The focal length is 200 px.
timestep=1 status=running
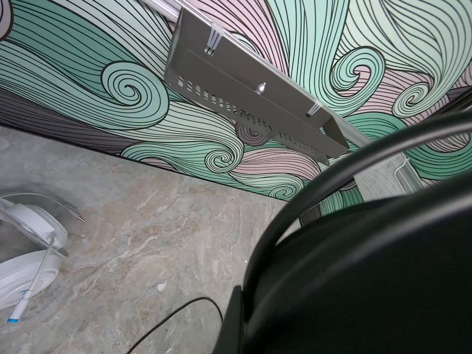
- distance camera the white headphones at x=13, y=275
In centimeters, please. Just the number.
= 28
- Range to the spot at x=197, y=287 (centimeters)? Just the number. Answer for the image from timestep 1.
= 49
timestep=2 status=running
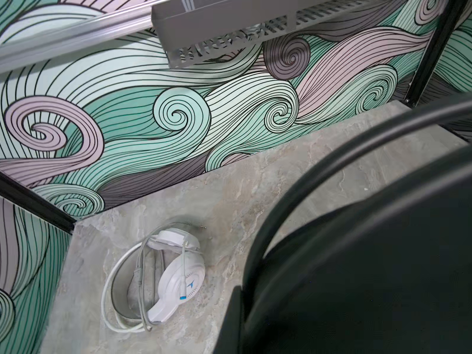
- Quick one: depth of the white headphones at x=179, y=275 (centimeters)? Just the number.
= 37
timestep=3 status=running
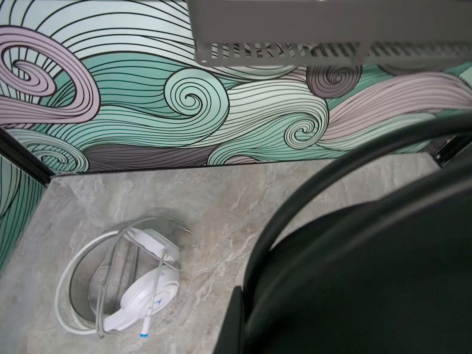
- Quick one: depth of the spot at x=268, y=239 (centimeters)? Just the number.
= 8
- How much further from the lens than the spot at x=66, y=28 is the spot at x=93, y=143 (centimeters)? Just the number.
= 19
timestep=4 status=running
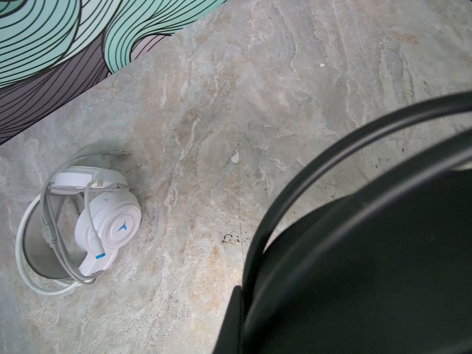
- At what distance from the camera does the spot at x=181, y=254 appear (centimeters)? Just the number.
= 36
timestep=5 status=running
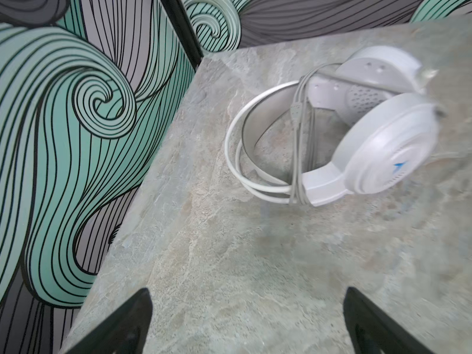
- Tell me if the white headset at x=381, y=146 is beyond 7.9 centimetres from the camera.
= Yes
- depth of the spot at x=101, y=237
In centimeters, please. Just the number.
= 35
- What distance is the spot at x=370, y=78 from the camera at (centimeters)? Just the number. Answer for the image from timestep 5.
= 20
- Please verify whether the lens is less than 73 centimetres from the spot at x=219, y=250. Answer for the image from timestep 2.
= Yes
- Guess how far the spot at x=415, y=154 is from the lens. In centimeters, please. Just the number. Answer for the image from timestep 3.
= 59
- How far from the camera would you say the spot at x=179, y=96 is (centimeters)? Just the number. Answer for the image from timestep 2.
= 51
